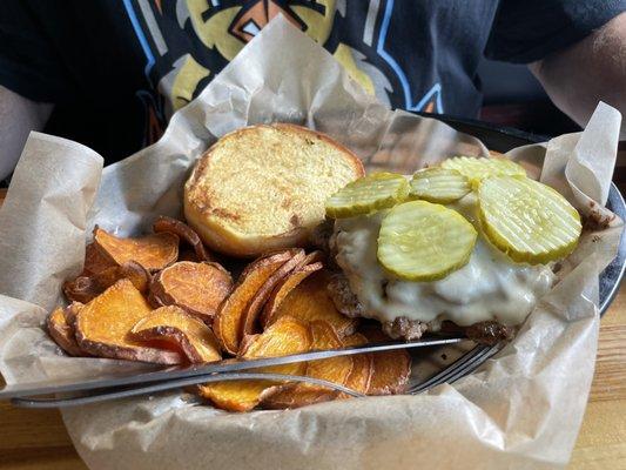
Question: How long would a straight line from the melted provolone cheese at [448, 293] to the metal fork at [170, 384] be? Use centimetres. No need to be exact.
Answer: 12

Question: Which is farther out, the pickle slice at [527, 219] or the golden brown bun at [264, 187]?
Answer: golden brown bun

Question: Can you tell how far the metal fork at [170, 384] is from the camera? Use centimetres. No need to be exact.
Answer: 39

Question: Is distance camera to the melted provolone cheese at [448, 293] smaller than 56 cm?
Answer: Yes.

